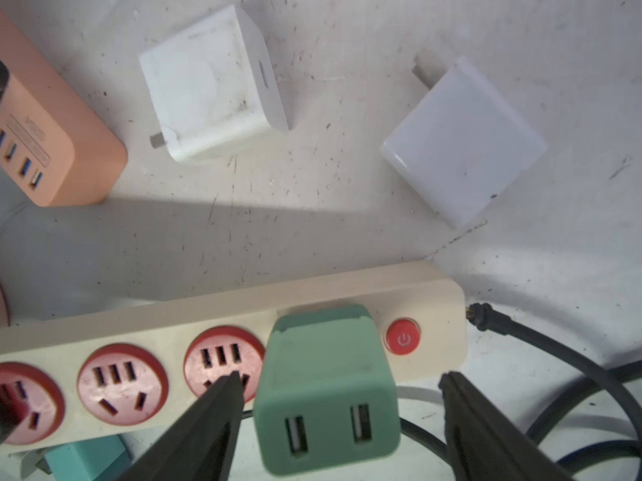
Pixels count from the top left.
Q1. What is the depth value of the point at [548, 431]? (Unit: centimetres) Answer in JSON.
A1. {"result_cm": 14.2}

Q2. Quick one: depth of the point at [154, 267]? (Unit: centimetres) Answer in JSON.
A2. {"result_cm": 19.7}

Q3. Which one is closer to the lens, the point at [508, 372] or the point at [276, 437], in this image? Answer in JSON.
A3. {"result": "point at [276, 437]"}

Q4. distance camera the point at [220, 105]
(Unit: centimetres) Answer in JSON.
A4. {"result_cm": 13.2}

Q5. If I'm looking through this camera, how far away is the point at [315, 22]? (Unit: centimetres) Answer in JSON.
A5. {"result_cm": 14.2}

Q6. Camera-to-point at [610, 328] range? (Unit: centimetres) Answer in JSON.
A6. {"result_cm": 13.2}

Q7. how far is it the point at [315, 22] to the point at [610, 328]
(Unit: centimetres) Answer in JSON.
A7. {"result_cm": 21.7}

